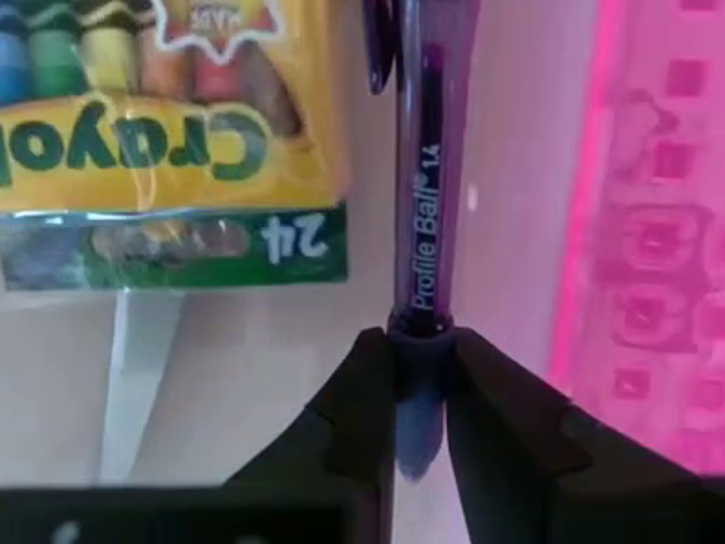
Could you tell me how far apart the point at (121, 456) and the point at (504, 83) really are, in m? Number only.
0.118
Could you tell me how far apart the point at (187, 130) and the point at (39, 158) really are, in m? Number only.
0.023
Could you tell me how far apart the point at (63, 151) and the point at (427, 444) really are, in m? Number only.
0.078
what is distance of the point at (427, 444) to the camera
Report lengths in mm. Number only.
108
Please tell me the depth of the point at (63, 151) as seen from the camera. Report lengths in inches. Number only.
3.4
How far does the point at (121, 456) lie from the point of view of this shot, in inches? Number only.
5.4
